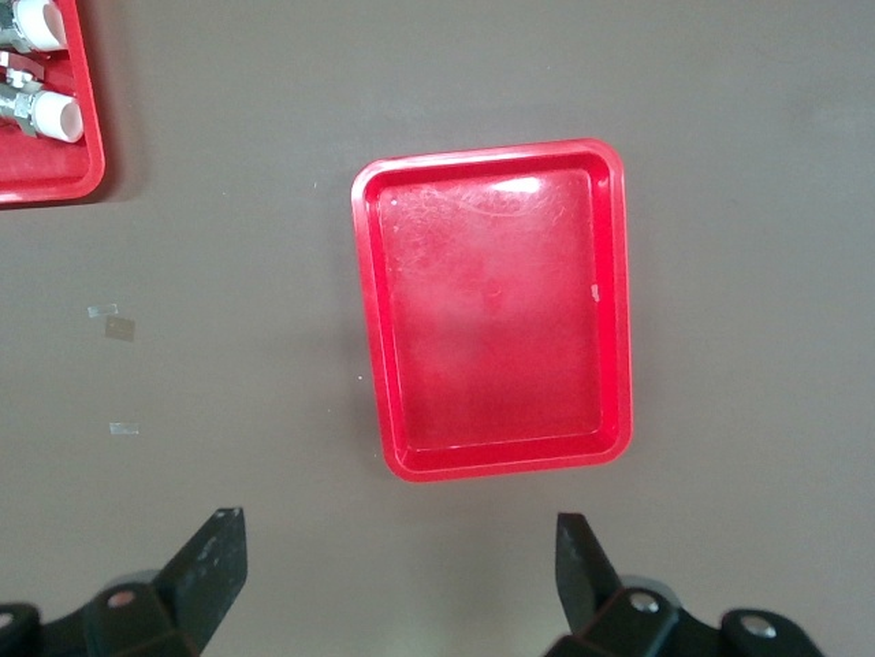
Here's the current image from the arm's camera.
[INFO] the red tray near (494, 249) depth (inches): 22
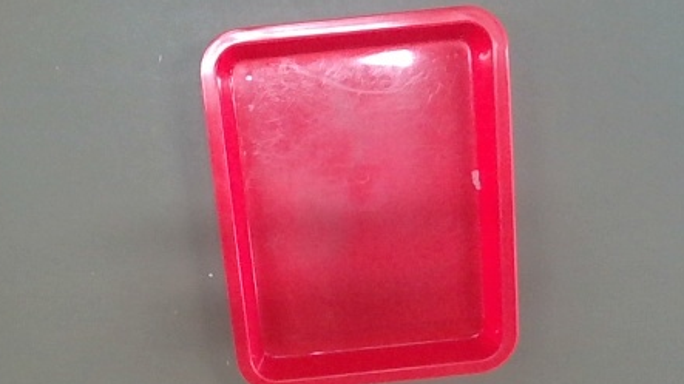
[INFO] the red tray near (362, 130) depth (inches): 22
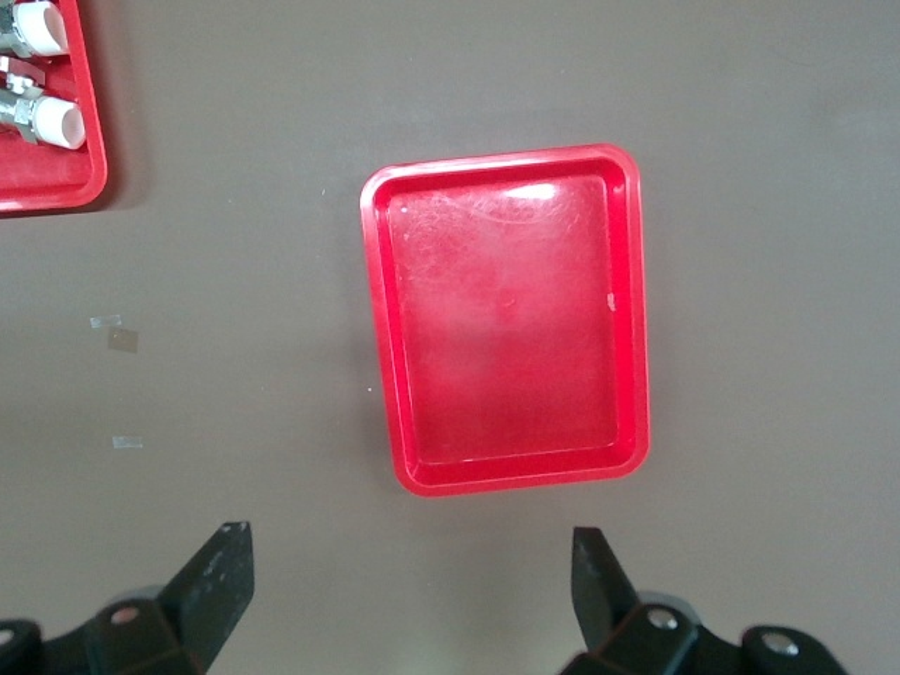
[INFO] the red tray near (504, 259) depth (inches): 22
